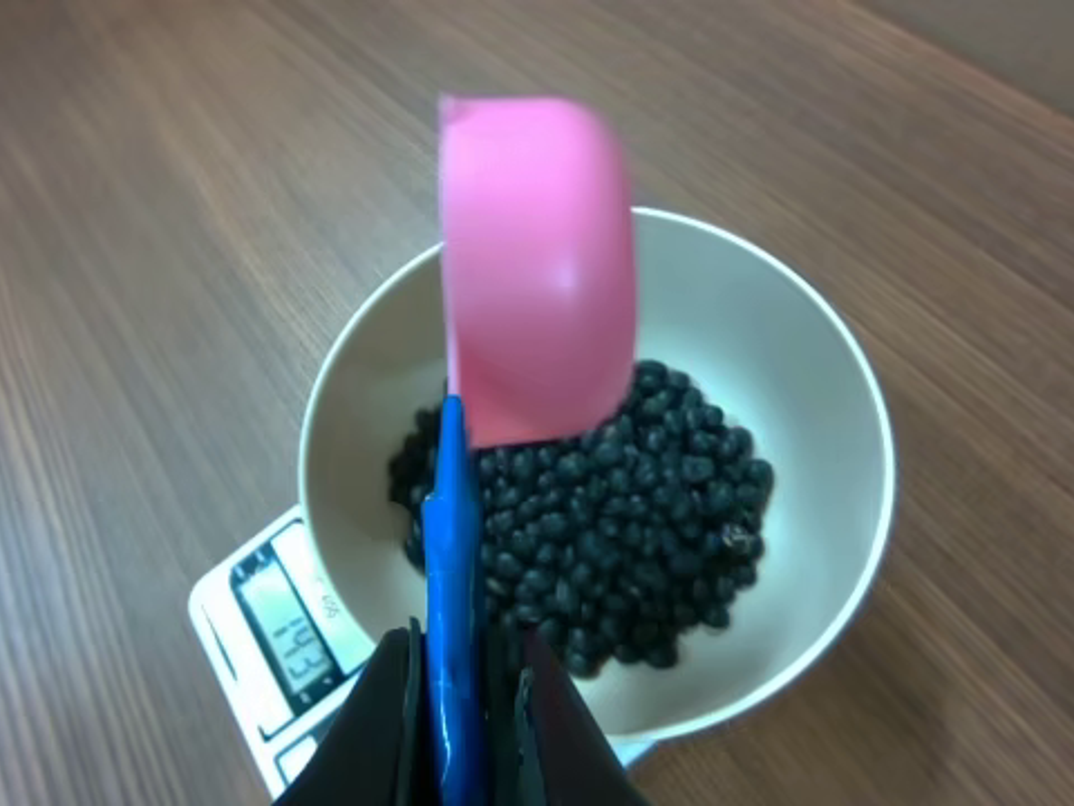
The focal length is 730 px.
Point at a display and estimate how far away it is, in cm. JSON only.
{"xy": [267, 594], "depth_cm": 29.0}
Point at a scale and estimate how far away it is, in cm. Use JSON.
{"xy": [287, 645], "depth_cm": 28.0}
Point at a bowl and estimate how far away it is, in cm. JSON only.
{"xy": [739, 325], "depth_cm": 23.9}
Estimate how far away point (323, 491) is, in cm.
22.4
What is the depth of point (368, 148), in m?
0.428
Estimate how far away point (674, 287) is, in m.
0.248
